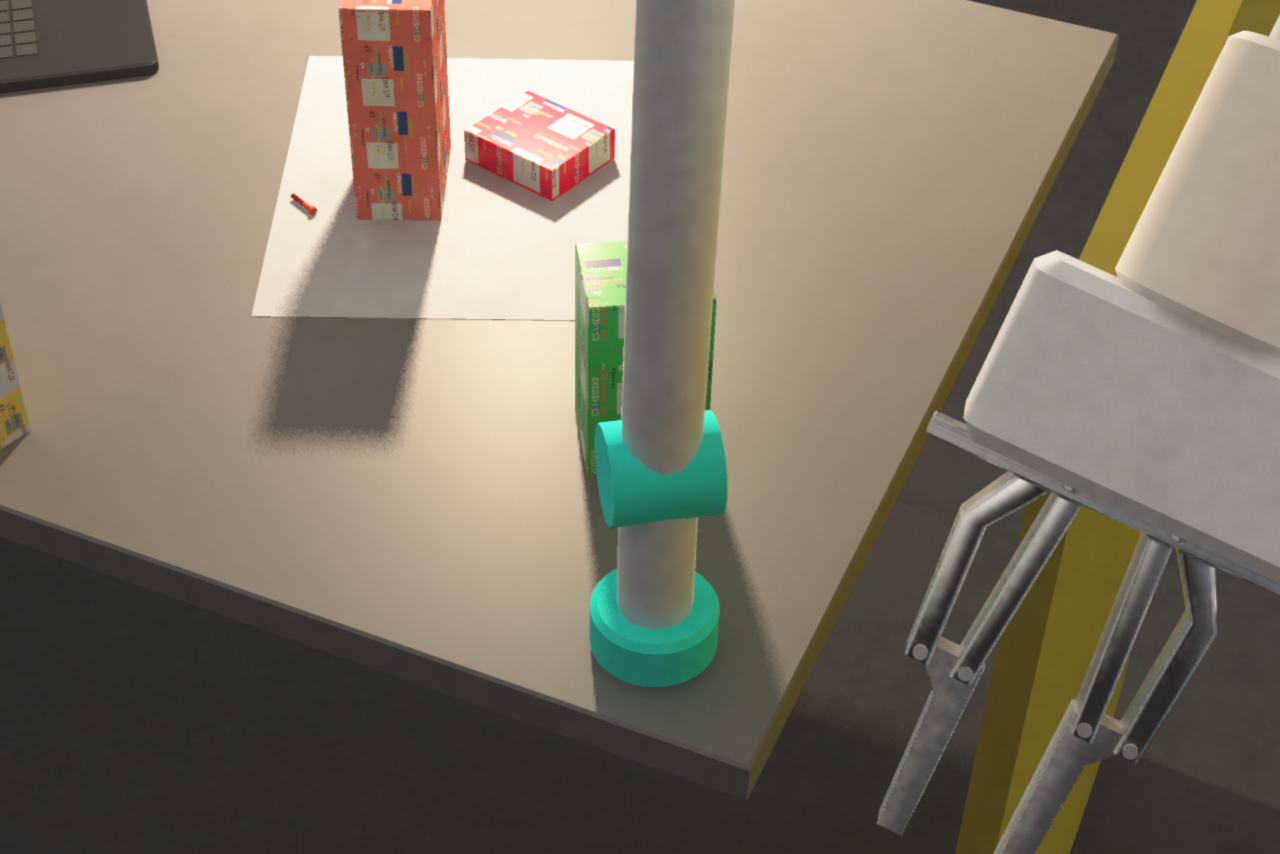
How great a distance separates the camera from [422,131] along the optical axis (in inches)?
56.27

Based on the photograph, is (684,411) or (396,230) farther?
(396,230)

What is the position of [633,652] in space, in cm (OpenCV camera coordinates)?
(-0.4, 12.6, 112.4)

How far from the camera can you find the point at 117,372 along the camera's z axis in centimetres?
134.4

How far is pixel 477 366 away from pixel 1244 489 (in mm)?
831

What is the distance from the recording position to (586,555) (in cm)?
122.4

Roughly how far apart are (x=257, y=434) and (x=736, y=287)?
0.35m

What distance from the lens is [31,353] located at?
1.36 metres

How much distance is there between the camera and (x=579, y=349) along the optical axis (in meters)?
1.26

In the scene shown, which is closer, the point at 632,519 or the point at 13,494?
the point at 632,519

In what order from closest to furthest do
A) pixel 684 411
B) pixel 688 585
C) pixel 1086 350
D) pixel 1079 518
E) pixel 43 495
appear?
pixel 1086 350 → pixel 1079 518 → pixel 684 411 → pixel 688 585 → pixel 43 495

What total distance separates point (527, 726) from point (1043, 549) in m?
1.69

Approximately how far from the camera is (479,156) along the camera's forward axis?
5.011 feet

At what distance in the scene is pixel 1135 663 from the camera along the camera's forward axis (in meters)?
2.34

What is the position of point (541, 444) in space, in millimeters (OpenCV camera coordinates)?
(-63, 11, 1299)

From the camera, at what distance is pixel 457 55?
165.7 centimetres

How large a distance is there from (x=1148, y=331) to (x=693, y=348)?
1.438 feet
